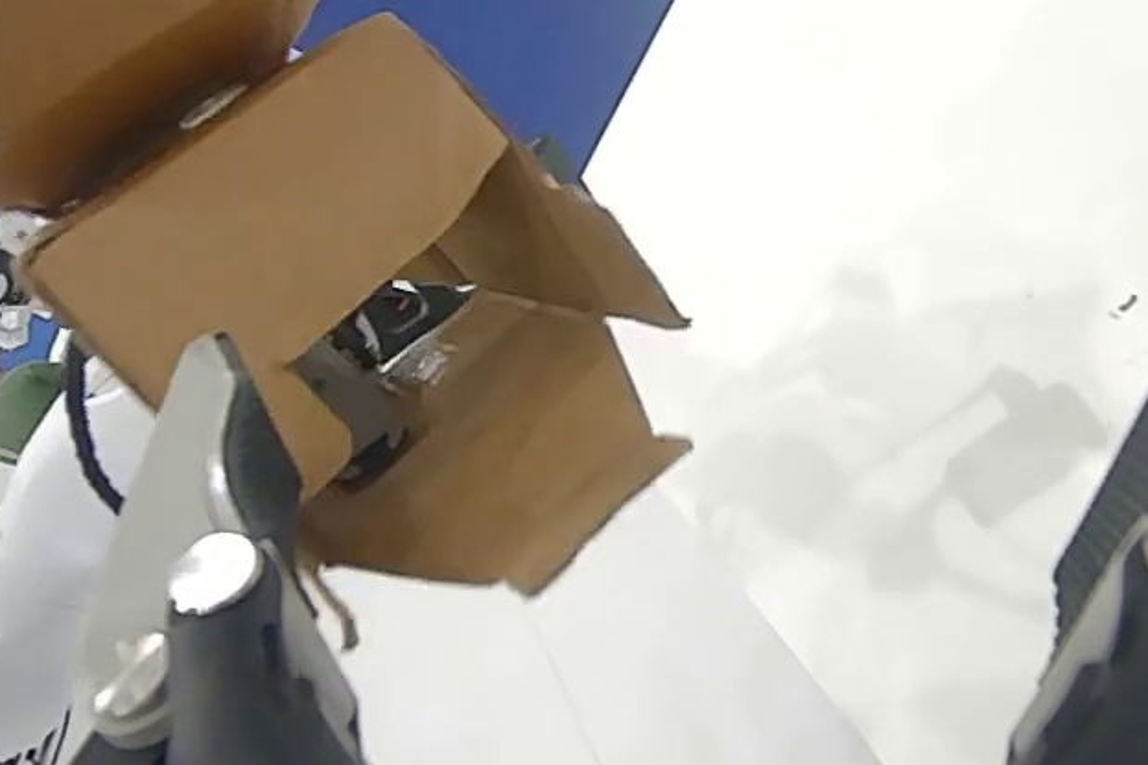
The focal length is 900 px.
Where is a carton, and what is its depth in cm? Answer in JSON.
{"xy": [124, 91], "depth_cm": 15.4}
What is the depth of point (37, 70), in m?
0.14
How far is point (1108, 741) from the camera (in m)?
0.06
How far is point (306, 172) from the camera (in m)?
0.17
